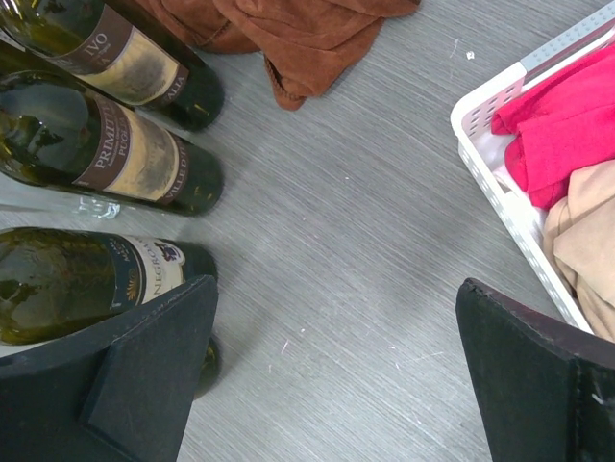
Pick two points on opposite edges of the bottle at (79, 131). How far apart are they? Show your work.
Real span ≈ 6.4 cm
Edges: (68, 191), (86, 94)
Span in pixels = sqrt((86 - 68)^2 + (191 - 94)^2) = 99 px
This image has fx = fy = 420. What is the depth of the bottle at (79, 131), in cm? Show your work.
Distance = focal length * real span / span in pixels = 420 * 6.4 / 99 = 27.2 cm
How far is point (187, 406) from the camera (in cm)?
12.6
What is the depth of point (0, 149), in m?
0.242
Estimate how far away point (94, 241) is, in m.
0.285
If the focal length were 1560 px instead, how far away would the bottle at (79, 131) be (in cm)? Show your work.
Distance = focal length * real span / span in pixels = 1560 * 6.4 / 99 = 100.8 cm
